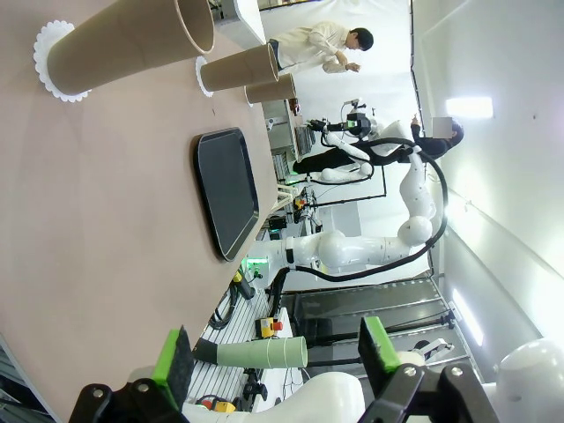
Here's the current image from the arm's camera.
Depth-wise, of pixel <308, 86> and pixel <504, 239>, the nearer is pixel <504, 239>.
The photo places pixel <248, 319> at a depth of 1.16 m.
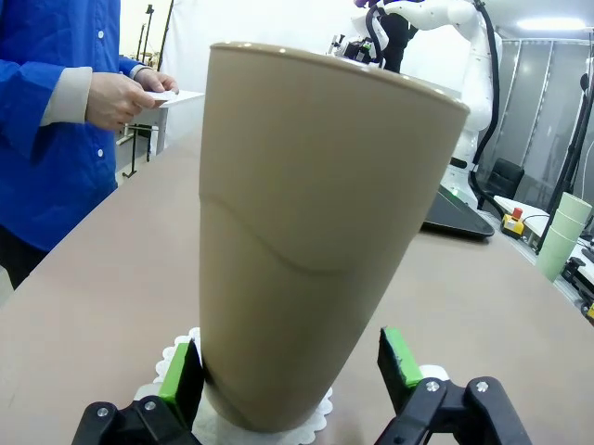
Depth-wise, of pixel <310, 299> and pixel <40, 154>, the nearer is pixel <310, 299>.
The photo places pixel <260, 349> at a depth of 0.11 m.
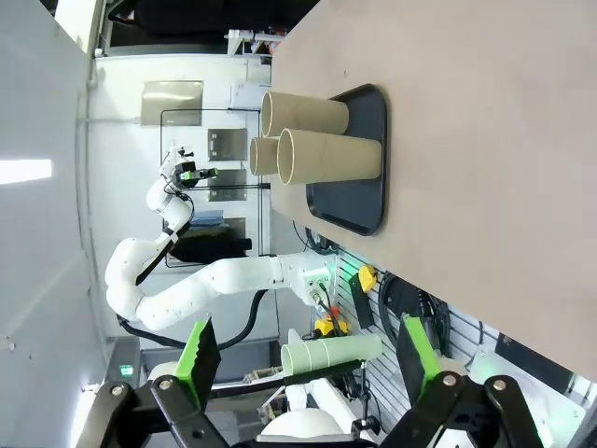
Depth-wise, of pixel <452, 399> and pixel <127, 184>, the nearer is pixel <452, 399>.
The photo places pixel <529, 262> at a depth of 0.29 m.
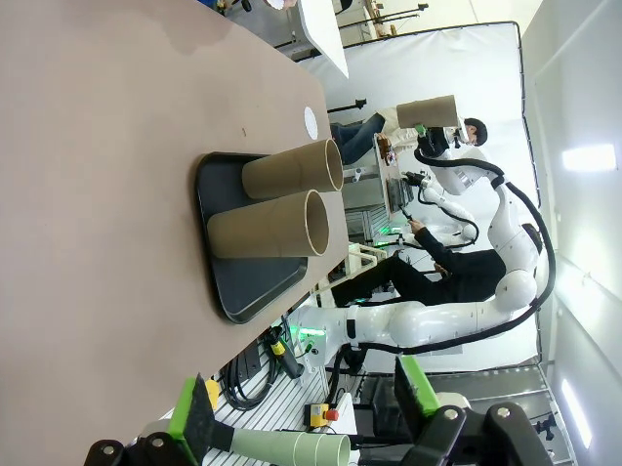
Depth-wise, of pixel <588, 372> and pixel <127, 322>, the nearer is pixel <127, 322>.
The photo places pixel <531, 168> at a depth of 2.78 m.
